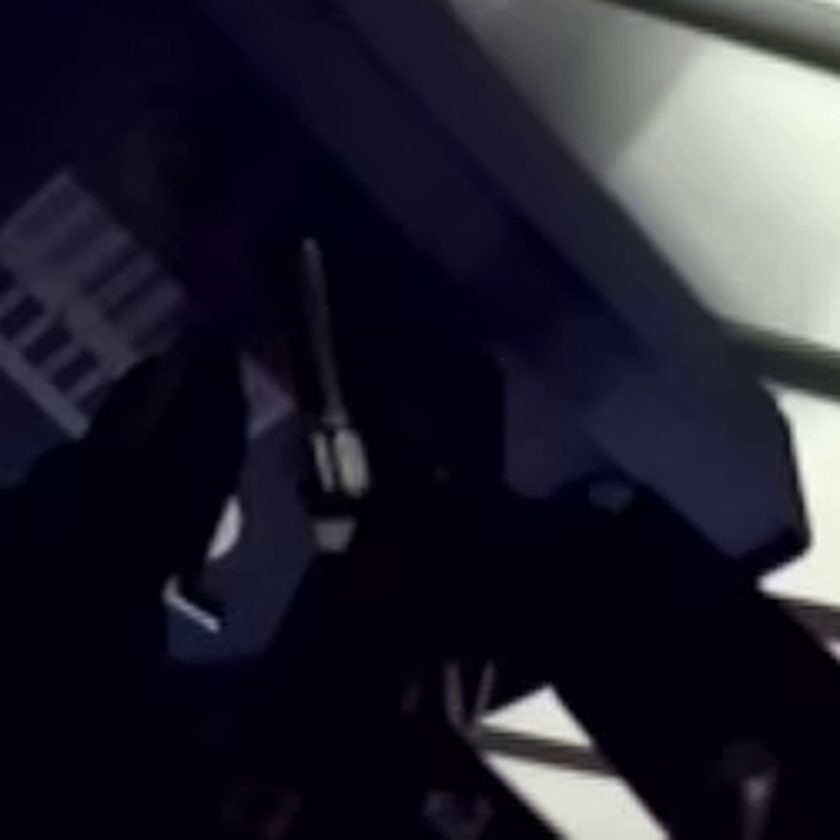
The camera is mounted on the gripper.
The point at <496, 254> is 29 mm above the tabletop.
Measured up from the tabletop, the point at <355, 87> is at 30 mm.
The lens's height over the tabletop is 161 mm.
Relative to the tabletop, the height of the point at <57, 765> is 104 mm.
